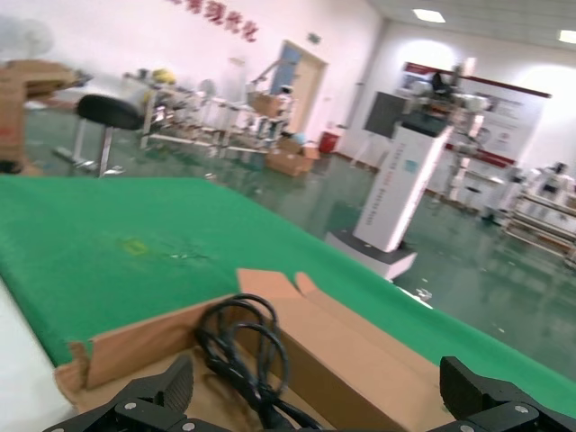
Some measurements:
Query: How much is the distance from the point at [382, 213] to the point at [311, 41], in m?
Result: 4.449m.
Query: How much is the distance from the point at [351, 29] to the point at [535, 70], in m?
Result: 3.063m.
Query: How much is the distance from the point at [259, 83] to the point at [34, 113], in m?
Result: 2.968m.
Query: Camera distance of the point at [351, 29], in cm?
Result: 628.5cm.
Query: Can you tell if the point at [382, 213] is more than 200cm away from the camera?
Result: Yes.
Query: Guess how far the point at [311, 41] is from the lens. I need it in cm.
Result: 580.3cm.
